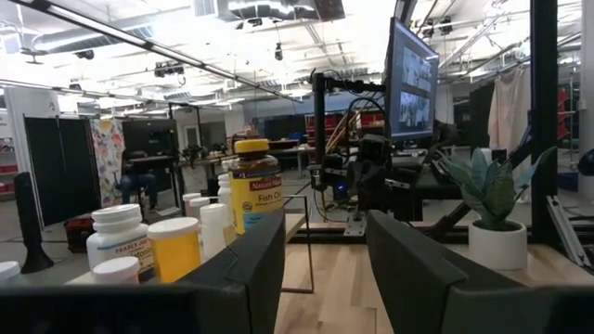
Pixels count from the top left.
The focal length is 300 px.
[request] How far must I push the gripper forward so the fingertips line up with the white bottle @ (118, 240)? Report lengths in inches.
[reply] 5.1 inches or so.
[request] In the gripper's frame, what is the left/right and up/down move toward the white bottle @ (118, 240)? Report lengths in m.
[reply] Move the gripper 0.171 meters to the left and 0.094 meters down.
